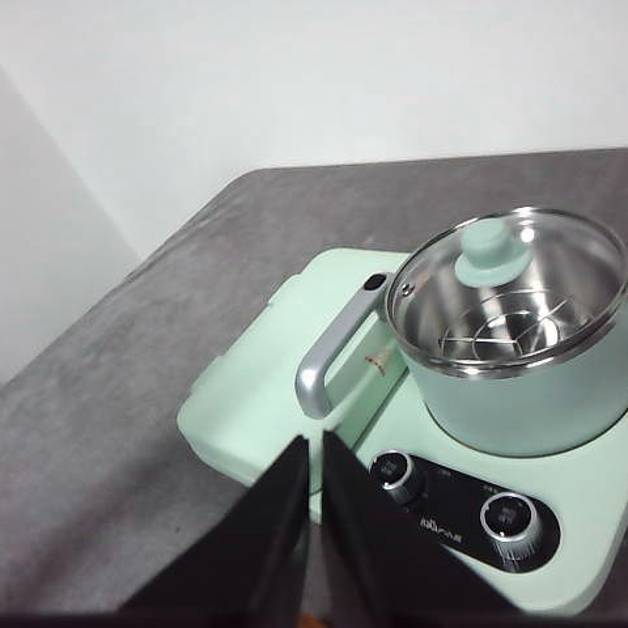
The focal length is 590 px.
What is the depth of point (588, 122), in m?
0.724
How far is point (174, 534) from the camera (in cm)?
53.9
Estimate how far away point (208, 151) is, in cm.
116.0
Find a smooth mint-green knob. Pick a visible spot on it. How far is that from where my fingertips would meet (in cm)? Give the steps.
Where the fingertips would meet: at (317, 453), depth ≈ 12.3 cm
Smooth mint-green knob: at (492, 258), depth ≈ 37.7 cm
Ahead = object depth - fingertip depth = 37.7 - 12.3 = 25.4 cm
Right of the fingertips ≈ 11.4 cm
Down from the fingertips ≈ -6.4 cm
Straight-line distance = sqrt(ahead^2 + right^2 + down^2) = sqrt(25.4^2 + 11.4^2 + (-6.4)^2) = 28.6 cm
